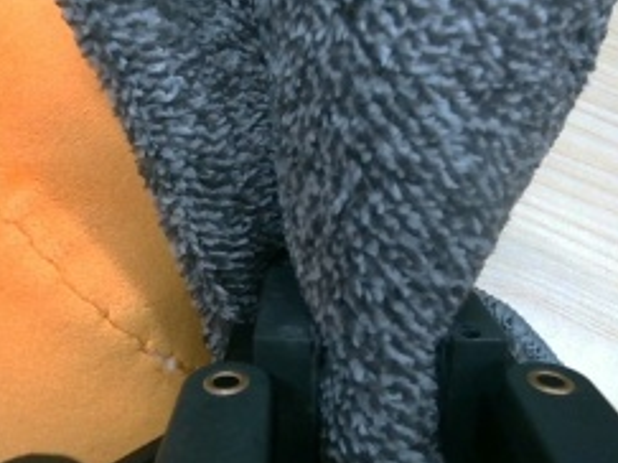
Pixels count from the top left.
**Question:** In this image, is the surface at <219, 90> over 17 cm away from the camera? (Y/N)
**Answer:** N

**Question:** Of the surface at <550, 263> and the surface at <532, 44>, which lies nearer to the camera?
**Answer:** surface at <532, 44>

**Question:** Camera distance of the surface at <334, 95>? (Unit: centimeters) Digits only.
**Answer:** 7

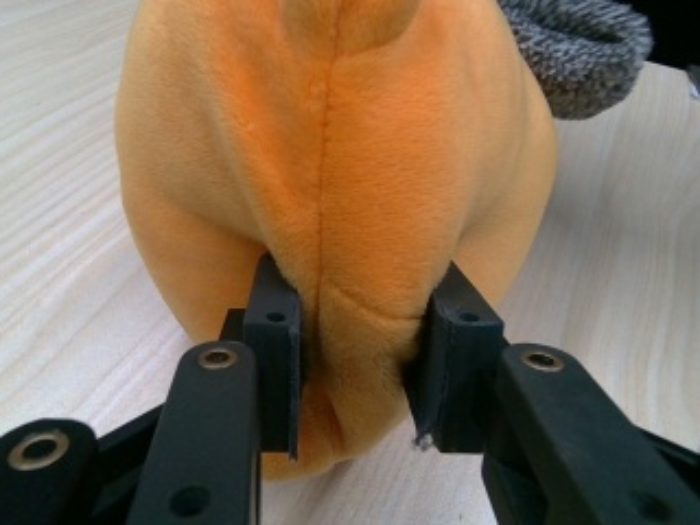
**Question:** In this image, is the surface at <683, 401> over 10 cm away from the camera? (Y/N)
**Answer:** Y

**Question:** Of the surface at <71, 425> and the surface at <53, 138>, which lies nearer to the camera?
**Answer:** surface at <71, 425>

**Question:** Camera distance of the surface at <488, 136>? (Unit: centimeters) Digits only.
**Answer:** 8

